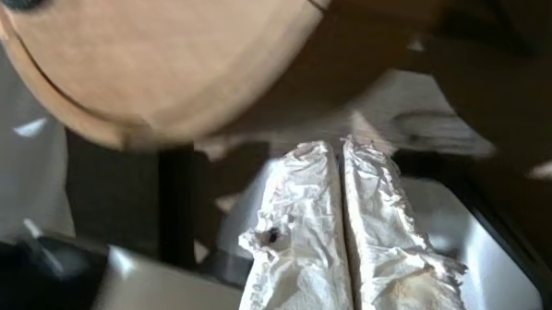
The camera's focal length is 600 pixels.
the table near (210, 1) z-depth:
37.8 cm
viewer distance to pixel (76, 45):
46.7 cm
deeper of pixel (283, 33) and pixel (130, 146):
pixel (130, 146)
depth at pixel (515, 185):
86.3 cm
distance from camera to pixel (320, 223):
9.1 cm
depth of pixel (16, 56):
51.4 cm
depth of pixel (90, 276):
37.3 cm
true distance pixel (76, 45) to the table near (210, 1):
14.5 cm
